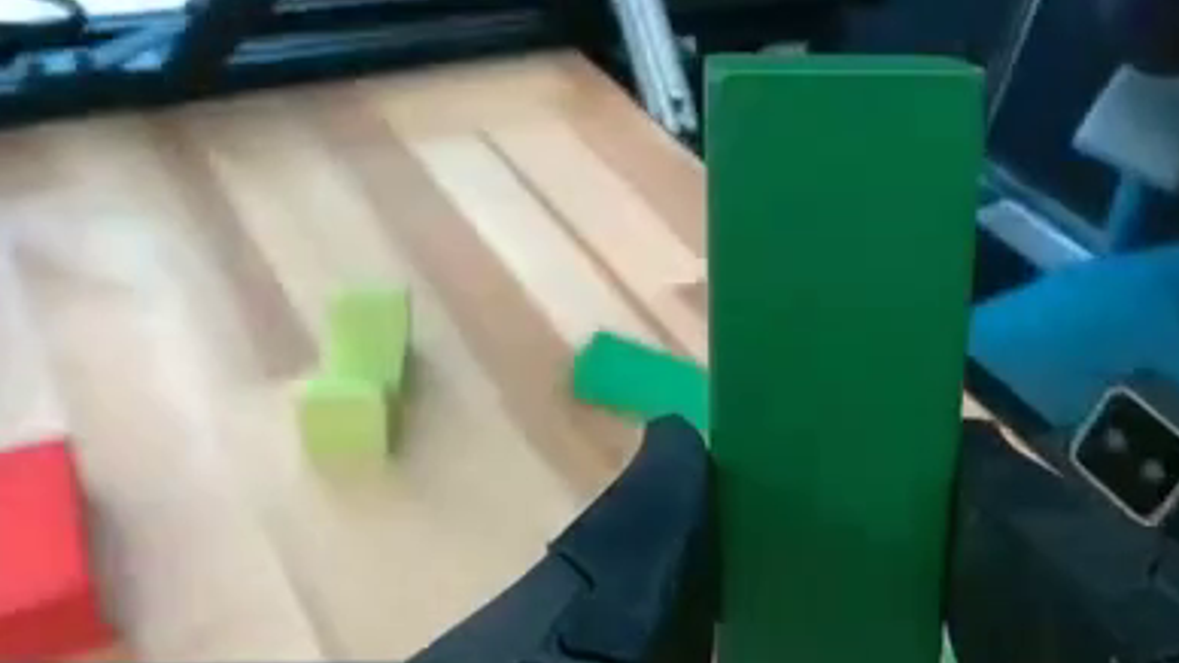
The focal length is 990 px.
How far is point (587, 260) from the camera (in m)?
0.462
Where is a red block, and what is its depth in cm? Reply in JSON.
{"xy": [28, 594], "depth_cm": 25.9}
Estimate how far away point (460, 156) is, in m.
0.507
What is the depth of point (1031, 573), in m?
0.075
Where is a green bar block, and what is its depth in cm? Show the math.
Pixel: (366, 345)
Edge pixels: (326, 332), (407, 342)
Span in the image = √((407 - 326)² + (342 - 332)²) = 82 px
True span ≈ 3.0 cm
Depth = focal length · true span / span in the image = 990 · 3.0 / 82 = 36.2 cm
